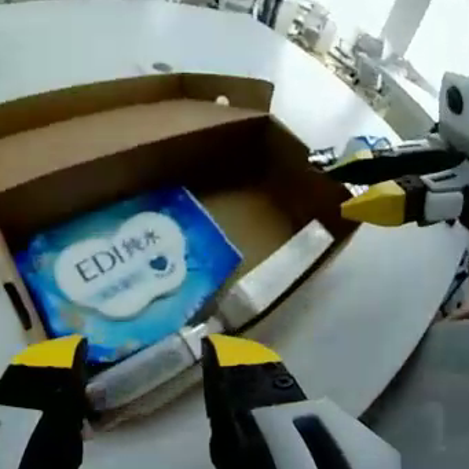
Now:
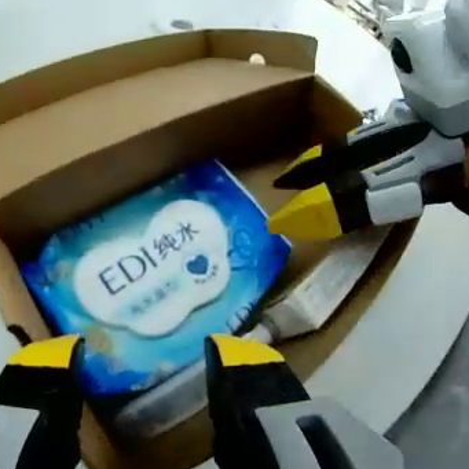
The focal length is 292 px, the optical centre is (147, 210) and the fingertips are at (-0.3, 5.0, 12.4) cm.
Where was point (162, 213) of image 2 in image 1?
[131, 221]
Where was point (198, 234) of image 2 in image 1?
[160, 239]
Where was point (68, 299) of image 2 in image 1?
[49, 283]
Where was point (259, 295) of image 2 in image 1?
[211, 291]
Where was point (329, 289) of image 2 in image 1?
[271, 284]
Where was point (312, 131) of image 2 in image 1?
[267, 162]
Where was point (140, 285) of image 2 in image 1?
[110, 275]
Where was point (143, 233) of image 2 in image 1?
[114, 235]
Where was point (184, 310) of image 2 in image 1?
[146, 298]
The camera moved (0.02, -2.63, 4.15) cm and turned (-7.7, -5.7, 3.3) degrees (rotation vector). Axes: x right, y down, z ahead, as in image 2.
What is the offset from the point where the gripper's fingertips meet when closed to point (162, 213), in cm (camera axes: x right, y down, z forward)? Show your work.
Match in image 1: (131, 221)
Lens distortion: small
Without the rotation = (131, 221) rotated by (7.7, 5.7, -3.3) degrees = (160, 182)
Parallax in y = 182 − 213 = -31 px
Pixels from centre = 182 − 210 = -28 px
Depth = (focal length × move down − pixels from centre × move ahead) / parallax = (292 × (-2.63) − (-28) × 4.15) / (-31) = (-767.96 − (-116.2)) / (-31) = -651.76 / (-31) = 21.0 cm
Right of the camera = (x − centre x) × depth / focal length = (162 − 147) × 21.0 / 292 = 1.1 cm
Down from the camera = (y − centre y) × depth / focal length = (213 − 210) × 21.0 / 292 = 0.2 cm
Offset = (right, down, depth) − fingertips = (1.1, 0.2, 21.0) − (-0.3, 5.0, 12.4) = (1.4, -4.8, 8.6) cm
Between the fingers? no
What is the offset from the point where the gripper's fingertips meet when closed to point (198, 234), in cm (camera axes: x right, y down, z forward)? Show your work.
Match in image 1: (160, 239)
Lens distortion: small
Without the rotation = (160, 239) rotated by (7.7, 5.7, -3.3) degrees = (190, 198)
Parallax in y = 198 − 234 = -36 px
Pixels from centre = 198 − 210 = -12 px
Depth = (focal length × move down − pixels from centre × move ahead) / parallax = (292 × (-2.63) − (-12) × 4.15) / (-36) = (-767.96 − (-49.8)) / (-36) = -718.16 / (-36) = 19.9 cm
Right of the camera = (x − centre x) × depth / focal length = (198 − 147) × 19.9 / 292 = 3.5 cm
Down from the camera = (y − centre y) × depth / focal length = (234 − 210) × 19.9 / 292 = 1.6 cm
Offset = (right, down, depth) − fingertips = (3.5, 1.6, 19.9) − (-0.3, 5.0, 12.4) = (3.8, -3.4, 7.5) cm
Between the fingers? no
